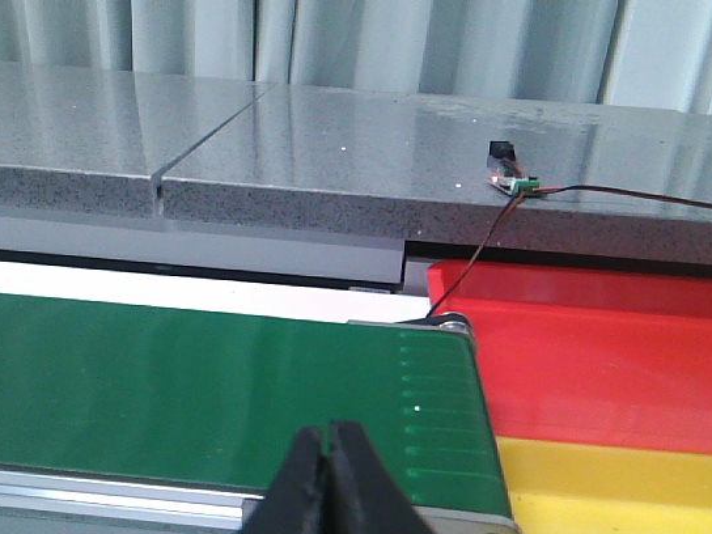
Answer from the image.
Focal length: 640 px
Which horizontal and vertical shift centers the end effector on the yellow tray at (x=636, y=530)? Roughly is fine. Answer in a sentence.
Adjust 0.16 m to the right and 0.17 m down.
What's the remaining forward stroke to the yellow tray? Roughly is fine. Tell me briefly.
Looks like 0.18 m.
